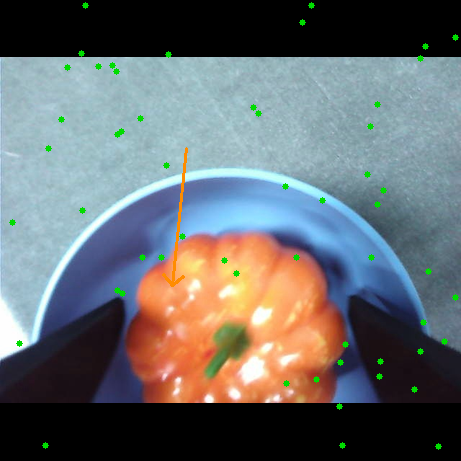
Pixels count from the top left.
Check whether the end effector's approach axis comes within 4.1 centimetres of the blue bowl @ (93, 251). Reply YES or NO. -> NO
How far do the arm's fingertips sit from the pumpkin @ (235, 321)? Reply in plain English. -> From the end effector fingertips to the pumpkin @ (235, 321) it is 1.6 centimetres.
